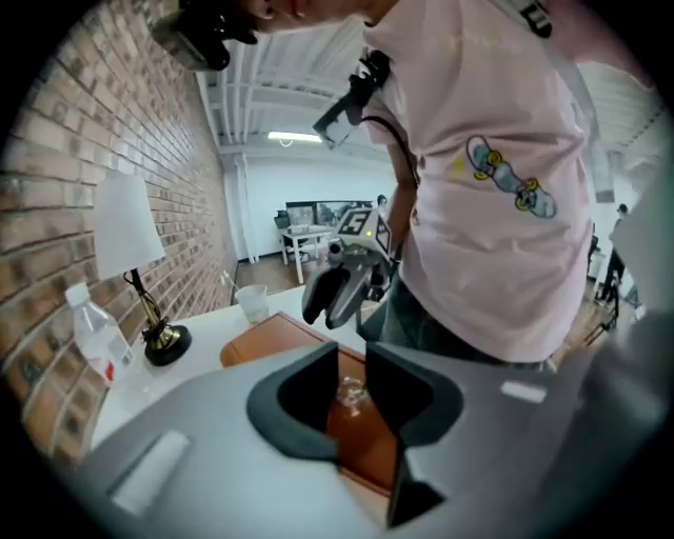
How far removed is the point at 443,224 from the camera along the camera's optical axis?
20.0cm

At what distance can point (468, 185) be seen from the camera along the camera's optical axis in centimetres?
15.4

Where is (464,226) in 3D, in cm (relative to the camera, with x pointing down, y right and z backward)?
(-5.2, 16.1, -17.2)

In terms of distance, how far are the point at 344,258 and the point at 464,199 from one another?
19.4 cm

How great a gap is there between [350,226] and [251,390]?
247mm

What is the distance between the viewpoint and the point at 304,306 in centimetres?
23.1

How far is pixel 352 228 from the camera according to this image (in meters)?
0.255

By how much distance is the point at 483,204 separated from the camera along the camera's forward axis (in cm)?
14.4

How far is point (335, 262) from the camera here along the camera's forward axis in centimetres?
26.9

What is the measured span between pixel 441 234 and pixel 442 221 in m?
0.019

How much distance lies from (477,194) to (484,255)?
0.247 feet

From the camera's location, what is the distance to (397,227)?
33.6cm

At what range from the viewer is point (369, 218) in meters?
0.246

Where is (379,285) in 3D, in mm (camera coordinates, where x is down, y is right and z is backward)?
(31, 66, -261)

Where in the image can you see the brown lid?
(357, 438)
